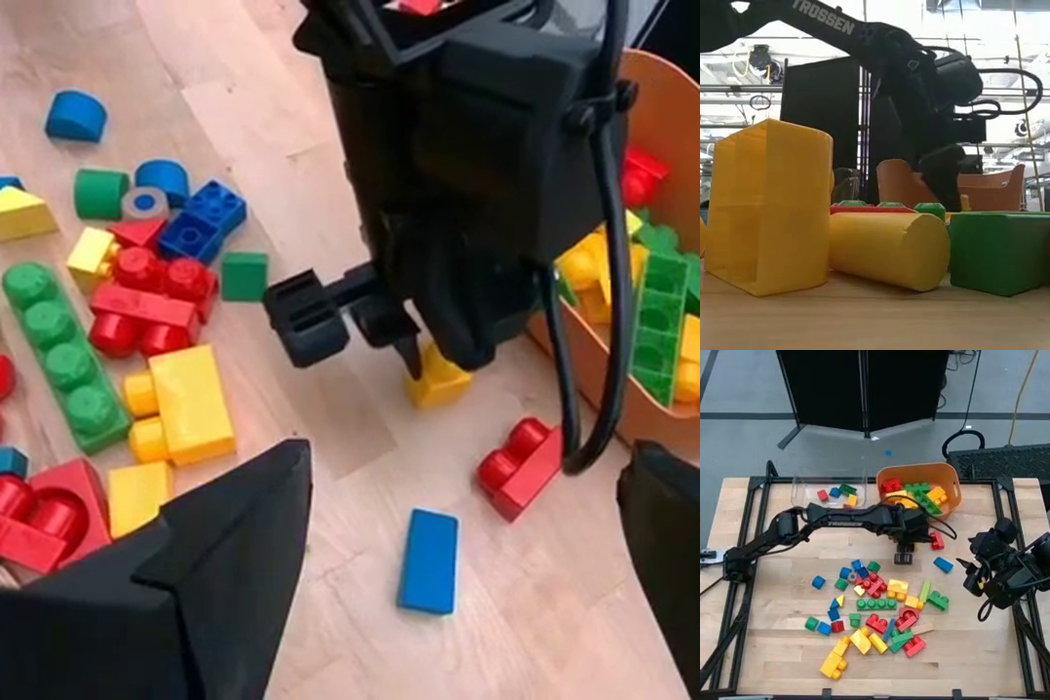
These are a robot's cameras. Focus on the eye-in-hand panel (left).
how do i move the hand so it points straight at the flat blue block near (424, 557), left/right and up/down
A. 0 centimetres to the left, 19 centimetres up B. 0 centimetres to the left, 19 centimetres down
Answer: B. 0 centimetres to the left, 19 centimetres down
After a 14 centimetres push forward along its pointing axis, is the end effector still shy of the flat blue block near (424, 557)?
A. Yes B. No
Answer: A. Yes
